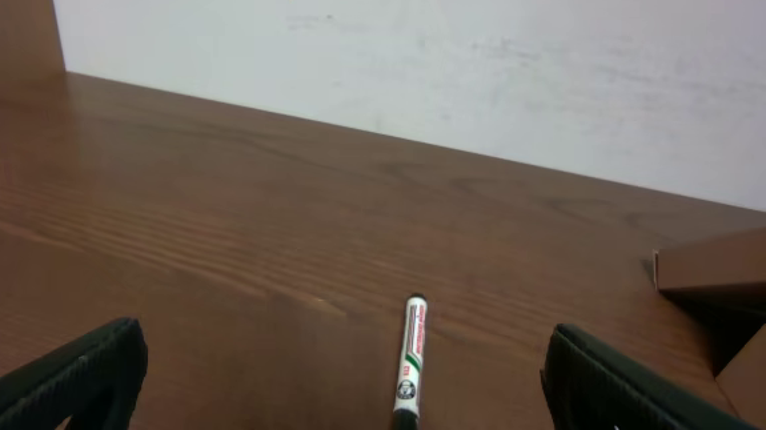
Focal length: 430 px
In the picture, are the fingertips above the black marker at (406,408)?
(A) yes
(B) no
(A)
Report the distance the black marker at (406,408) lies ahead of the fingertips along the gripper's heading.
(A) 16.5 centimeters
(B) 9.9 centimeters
(B)
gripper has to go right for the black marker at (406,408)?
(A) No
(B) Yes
(B)
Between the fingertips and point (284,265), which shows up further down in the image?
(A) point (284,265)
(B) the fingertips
(B)
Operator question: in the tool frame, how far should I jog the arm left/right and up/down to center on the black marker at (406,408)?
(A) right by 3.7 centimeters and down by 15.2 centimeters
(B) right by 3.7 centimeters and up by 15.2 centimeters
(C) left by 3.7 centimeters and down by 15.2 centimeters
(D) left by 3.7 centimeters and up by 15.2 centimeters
(A)
